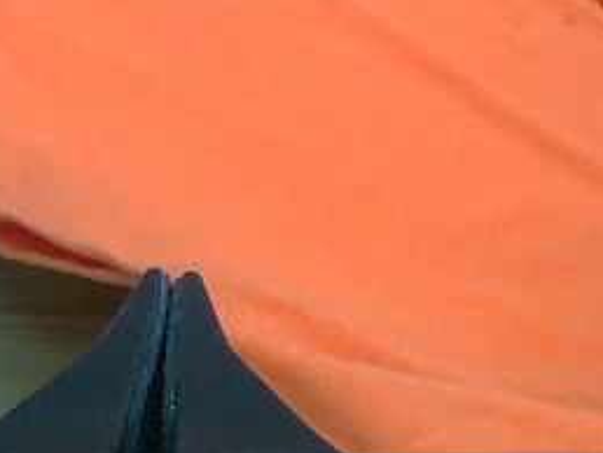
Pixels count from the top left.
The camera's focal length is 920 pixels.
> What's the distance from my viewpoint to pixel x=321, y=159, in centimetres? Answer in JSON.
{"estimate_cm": 43.2}
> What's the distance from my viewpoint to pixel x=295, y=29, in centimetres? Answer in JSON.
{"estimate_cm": 45.8}
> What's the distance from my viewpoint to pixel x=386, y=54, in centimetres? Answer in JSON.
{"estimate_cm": 48.2}
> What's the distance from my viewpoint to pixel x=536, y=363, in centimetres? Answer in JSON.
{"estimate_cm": 44.7}
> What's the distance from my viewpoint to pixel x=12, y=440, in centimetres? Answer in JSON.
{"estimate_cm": 8.0}
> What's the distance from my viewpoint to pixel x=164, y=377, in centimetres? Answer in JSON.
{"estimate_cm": 10.0}
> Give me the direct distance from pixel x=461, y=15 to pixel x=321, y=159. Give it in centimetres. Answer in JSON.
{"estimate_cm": 15.1}
